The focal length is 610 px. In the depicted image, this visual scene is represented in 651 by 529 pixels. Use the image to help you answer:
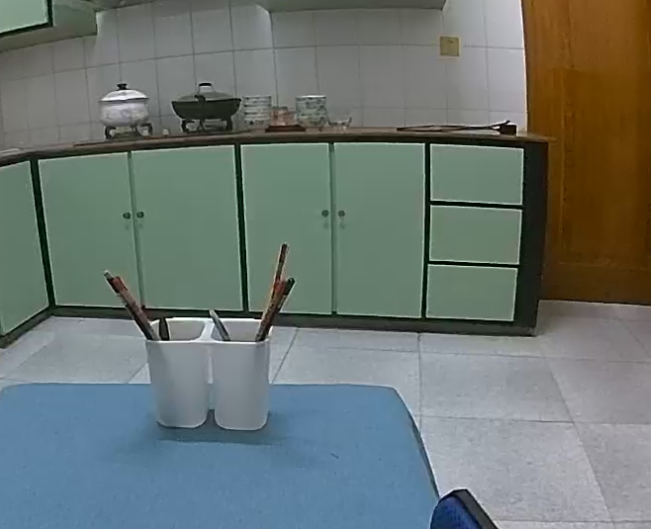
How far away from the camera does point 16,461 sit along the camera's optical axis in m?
0.636

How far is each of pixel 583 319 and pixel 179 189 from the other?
189.3 centimetres

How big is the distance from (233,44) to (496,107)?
1276 millimetres

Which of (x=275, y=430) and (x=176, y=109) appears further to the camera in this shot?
(x=176, y=109)

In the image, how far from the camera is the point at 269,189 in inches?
94.56

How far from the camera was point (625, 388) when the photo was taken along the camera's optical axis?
1.960 metres

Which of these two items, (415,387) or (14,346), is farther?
(14,346)

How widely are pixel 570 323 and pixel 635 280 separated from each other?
24.02 inches

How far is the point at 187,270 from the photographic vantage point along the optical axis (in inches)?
99.95

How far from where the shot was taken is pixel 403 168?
91.37 inches

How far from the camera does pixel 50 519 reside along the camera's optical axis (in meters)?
0.538

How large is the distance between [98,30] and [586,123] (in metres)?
2.470

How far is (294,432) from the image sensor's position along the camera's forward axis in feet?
2.410

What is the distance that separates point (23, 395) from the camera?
80.1 centimetres

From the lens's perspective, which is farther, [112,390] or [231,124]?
[231,124]

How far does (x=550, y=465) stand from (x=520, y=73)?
6.110ft

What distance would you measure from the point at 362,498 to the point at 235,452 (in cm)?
16.9

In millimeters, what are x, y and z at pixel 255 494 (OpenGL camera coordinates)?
(-68, -243, -608)

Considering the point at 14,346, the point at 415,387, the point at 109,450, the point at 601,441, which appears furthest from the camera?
the point at 14,346

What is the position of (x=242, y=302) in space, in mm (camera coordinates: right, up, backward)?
(-348, -159, -2543)

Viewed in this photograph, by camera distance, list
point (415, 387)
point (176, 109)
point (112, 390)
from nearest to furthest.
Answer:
1. point (112, 390)
2. point (415, 387)
3. point (176, 109)

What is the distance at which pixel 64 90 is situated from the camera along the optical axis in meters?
2.932

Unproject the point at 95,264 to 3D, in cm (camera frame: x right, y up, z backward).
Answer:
(-102.3, 0.9, -258.1)
